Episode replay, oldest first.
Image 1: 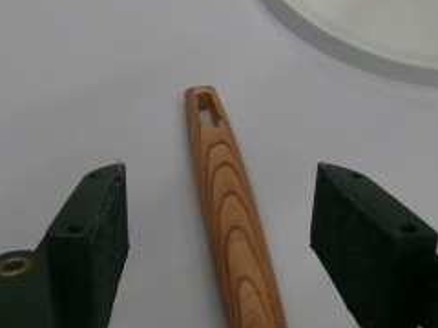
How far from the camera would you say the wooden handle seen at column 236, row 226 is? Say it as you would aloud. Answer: Fifteen centimetres.
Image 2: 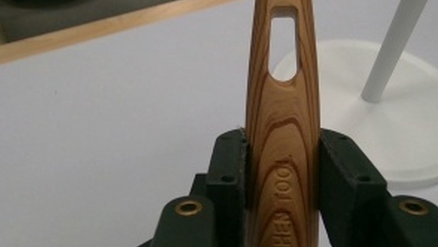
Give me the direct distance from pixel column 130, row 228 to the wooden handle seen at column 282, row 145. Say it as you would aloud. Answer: Eighteen centimetres.
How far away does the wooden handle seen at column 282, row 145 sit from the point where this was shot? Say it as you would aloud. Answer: Nine centimetres.
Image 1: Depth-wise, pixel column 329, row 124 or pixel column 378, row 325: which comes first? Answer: Pixel column 378, row 325.
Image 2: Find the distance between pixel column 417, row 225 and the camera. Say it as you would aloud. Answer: Six centimetres.
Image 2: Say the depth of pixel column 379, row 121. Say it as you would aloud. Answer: Thirty centimetres.
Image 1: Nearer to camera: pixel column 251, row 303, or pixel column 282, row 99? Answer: Pixel column 251, row 303.
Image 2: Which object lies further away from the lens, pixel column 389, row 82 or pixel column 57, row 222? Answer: Pixel column 389, row 82.
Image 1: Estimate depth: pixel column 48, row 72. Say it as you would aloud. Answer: Twenty centimetres.
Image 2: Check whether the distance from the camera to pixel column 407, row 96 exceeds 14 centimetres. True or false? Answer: True.
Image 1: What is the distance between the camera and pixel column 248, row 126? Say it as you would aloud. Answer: Twenty centimetres.
